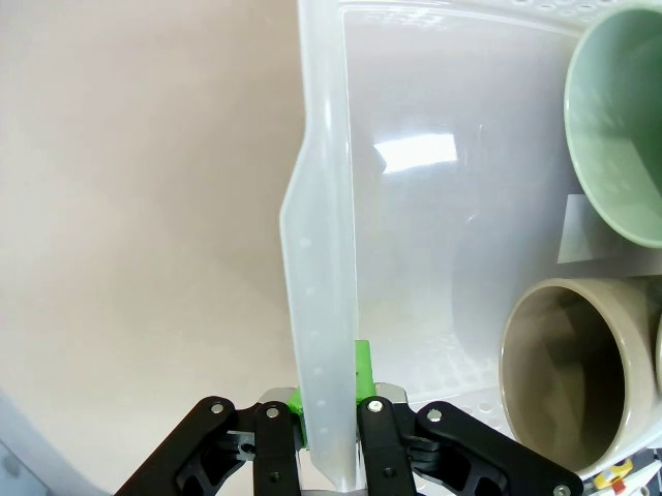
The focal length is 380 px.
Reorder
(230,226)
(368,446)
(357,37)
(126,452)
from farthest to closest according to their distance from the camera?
(126,452) → (230,226) → (357,37) → (368,446)

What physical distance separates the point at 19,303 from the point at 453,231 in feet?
0.96

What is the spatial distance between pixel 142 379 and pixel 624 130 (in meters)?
0.35

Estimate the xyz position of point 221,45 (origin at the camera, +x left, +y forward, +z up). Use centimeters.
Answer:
(4.7, 15.1, 9.8)

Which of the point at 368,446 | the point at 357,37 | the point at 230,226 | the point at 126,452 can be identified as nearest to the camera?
the point at 368,446

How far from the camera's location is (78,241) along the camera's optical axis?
0.19 metres

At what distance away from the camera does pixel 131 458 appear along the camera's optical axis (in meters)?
0.30

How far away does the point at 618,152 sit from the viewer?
0.14 metres

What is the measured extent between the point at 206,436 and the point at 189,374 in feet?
0.55

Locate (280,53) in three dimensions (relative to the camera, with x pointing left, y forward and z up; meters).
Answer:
(0.020, 0.155, 0.094)

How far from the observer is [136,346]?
231 millimetres

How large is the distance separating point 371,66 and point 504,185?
0.282 ft

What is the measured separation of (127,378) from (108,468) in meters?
0.18

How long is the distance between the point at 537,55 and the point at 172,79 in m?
0.18

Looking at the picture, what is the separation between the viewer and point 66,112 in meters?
0.16

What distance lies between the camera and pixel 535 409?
165 millimetres

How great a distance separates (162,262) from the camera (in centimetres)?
19.9

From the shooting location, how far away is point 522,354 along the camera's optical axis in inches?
6.82

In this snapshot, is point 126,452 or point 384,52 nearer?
point 384,52

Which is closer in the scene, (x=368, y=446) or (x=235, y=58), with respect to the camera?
(x=368, y=446)

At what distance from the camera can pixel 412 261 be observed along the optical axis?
0.18m

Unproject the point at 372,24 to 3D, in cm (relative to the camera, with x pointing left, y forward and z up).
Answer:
(-2.2, 14.3, 10.2)
